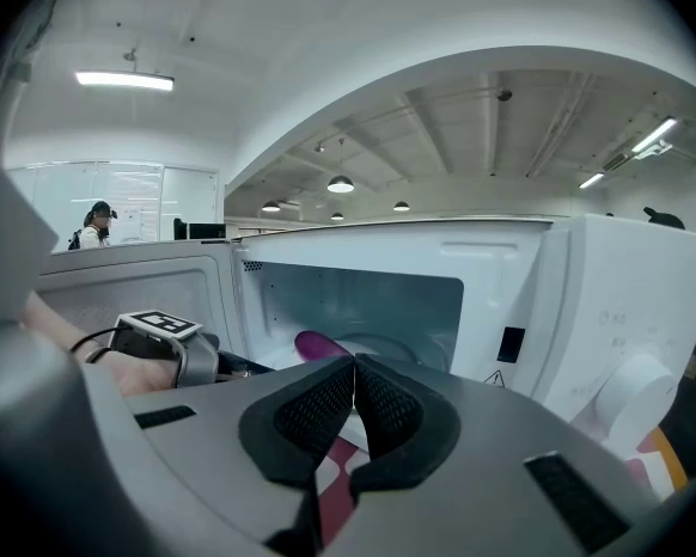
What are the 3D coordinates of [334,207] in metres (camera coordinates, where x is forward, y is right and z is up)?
(6.673, -0.550, 2.752)

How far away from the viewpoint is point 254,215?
5107 mm

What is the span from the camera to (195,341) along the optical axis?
0.131 m

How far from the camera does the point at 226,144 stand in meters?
2.355

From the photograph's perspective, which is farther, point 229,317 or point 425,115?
point 425,115

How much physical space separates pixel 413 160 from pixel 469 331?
16.978 ft

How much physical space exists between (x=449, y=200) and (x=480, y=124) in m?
2.492

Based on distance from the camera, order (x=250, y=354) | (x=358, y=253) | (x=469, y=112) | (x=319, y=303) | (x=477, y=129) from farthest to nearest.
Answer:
1. (x=477, y=129)
2. (x=469, y=112)
3. (x=319, y=303)
4. (x=250, y=354)
5. (x=358, y=253)

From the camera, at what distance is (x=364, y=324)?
17.05 inches

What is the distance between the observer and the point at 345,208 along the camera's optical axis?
6672 mm

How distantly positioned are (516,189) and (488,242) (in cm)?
608.9

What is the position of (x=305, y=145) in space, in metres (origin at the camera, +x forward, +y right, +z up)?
(3.151, -0.912, 2.743)

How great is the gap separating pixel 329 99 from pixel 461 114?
2838 mm

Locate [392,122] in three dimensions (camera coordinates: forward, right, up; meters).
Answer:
(2.625, 0.813, 2.907)

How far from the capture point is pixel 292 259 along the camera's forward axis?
0.171m

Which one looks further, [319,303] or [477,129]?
[477,129]

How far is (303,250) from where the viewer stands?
0.160 meters

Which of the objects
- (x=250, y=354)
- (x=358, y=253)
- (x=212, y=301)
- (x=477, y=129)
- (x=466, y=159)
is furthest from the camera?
(x=466, y=159)

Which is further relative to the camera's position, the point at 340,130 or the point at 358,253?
the point at 340,130

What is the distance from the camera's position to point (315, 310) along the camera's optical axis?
0.414 meters

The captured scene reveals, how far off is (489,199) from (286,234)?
5904 mm

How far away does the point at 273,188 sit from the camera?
15.789ft

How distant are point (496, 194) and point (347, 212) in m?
5.056
